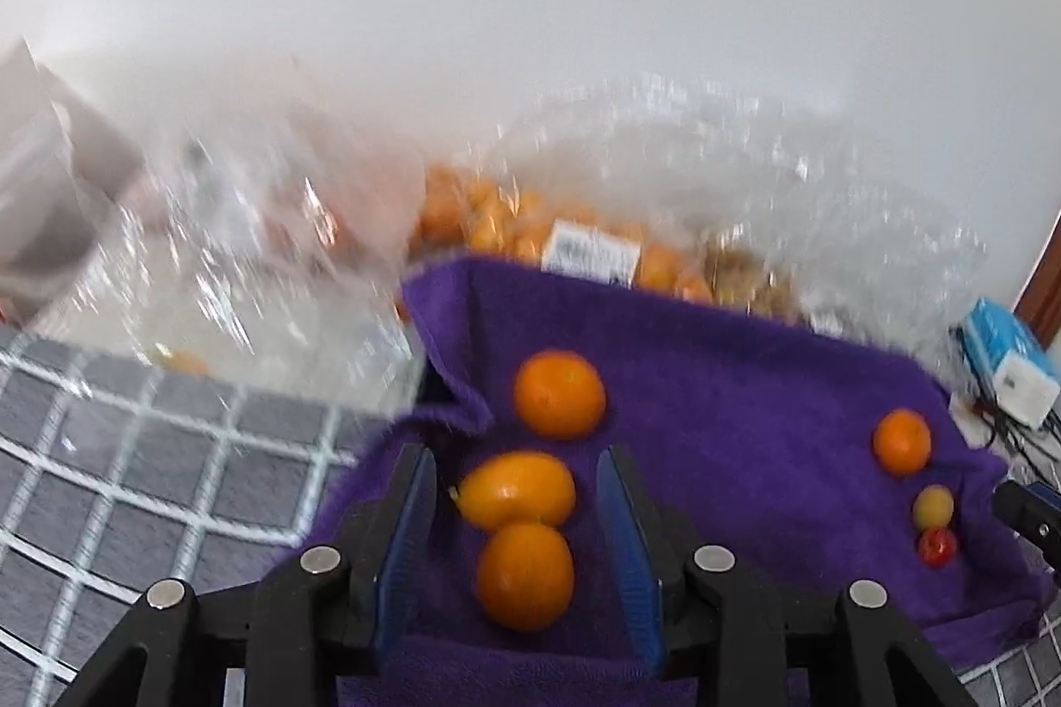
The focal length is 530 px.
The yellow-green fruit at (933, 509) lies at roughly 20.9 centimetres from the camera.
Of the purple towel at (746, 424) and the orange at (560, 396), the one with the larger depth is the purple towel.
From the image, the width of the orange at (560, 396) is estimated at 4.0 centimetres.
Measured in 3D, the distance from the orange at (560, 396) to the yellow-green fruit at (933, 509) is 22.1 centimetres.
